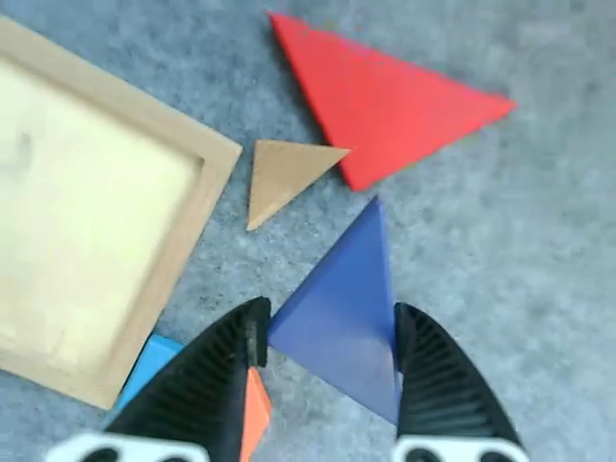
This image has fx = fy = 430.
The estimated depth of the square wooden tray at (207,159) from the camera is 15 cm.
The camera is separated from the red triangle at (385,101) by 16 cm.
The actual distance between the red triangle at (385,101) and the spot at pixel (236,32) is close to 6 cm.
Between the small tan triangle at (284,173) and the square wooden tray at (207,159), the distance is 3 cm.
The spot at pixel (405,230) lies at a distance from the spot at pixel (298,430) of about 10 cm.
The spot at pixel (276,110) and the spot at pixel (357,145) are 3 cm apart.
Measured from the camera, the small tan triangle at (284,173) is 16 cm away.
